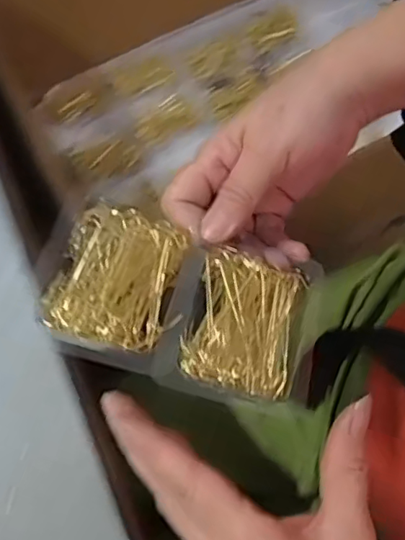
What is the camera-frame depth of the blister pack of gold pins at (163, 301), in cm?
27.0
